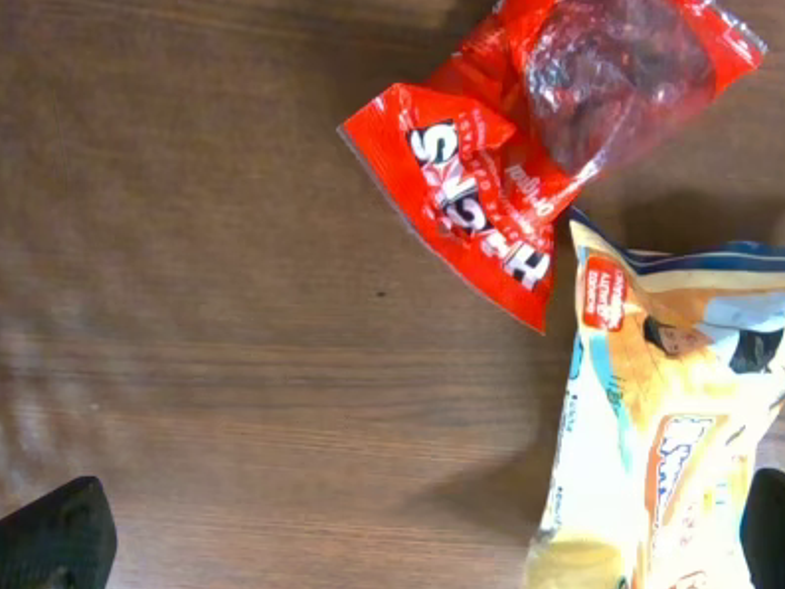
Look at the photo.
Question: Lateral shift needed to align the end effector with the red snack packet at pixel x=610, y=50? [centimetres] Reply in plain English.
Answer: Laterally, the red snack packet lies away from the gripper tips by 6.7 cm to the right.

Question: what depth is the red snack packet at
[centimetres] Reply in plain English.
Answer: From the look of it, the red snack packet is 24.2 cm from the camera.

Question: the yellow snack bag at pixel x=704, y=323 less than 50 cm from the end effector fingertips
True or false?
Answer: true

Question: Does the robot need to move its hand up or down, as its camera sees things, to point at the red snack packet? Reply in plain English.
Answer: To point straight at the red snack packet, the robot's hand shifts in its camera picture up.

